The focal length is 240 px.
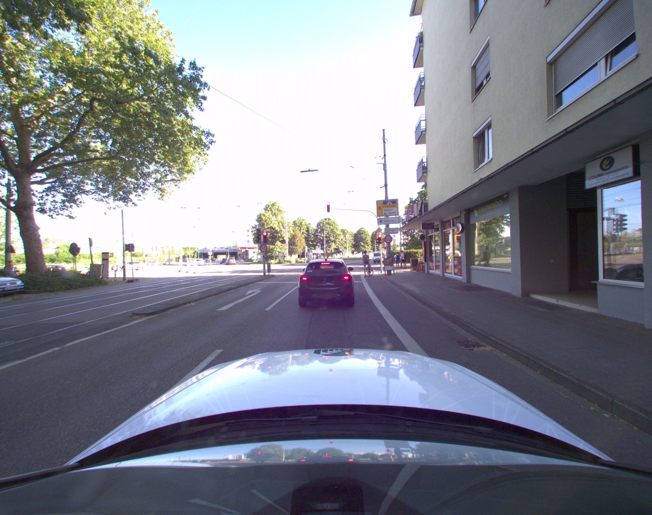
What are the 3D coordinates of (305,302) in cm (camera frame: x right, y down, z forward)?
(-74, 136, 724)

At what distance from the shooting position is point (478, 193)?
7.78 metres

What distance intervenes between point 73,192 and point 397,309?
23.1 metres

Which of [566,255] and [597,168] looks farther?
[566,255]

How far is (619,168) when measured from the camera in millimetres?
4347

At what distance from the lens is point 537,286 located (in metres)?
6.99

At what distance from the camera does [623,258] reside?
445cm

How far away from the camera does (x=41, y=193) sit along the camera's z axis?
56.6 feet

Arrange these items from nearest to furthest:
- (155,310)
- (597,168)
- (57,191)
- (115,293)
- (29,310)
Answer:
(597,168), (155,310), (29,310), (115,293), (57,191)

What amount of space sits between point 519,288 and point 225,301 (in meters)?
9.22

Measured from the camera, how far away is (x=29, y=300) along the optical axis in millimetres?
10875

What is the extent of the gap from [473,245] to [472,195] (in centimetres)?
330

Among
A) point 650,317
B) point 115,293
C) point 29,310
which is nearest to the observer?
point 650,317

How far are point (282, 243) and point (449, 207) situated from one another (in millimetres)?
54495

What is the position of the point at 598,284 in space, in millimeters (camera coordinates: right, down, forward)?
(5383, 560, 4895)

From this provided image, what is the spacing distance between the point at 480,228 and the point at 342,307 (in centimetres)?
749

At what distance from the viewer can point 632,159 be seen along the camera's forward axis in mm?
4165

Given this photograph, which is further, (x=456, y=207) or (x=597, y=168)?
(x=456, y=207)

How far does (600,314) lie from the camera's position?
190 inches

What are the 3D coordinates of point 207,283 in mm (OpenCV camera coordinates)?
(-7728, 1674, 15328)

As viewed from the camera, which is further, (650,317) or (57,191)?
(57,191)

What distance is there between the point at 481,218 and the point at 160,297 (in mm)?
12840

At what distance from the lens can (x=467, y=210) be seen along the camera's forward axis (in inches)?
415
